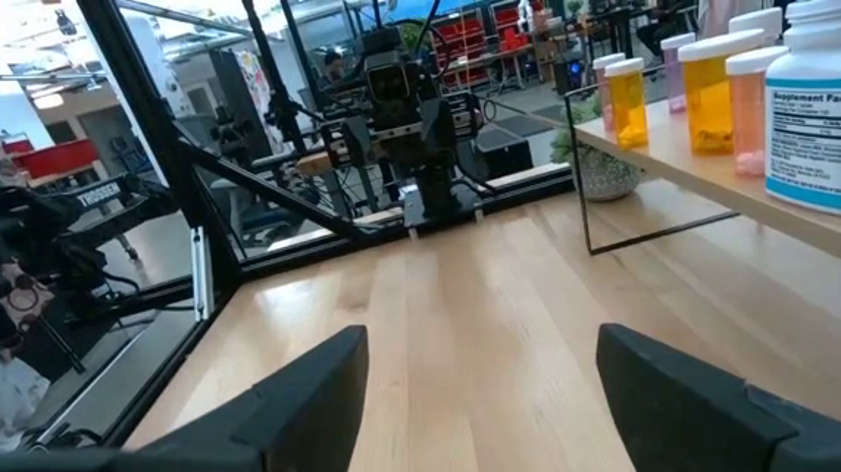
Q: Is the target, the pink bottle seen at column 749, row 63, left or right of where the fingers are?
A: Right.
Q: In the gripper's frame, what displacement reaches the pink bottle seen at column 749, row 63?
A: Right: 139 mm, then up: 66 mm, then forward: 161 mm.
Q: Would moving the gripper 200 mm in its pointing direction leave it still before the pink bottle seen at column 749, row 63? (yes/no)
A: No.
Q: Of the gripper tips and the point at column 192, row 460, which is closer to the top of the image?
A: The gripper tips.
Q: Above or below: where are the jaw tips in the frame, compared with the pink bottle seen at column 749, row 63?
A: Below.
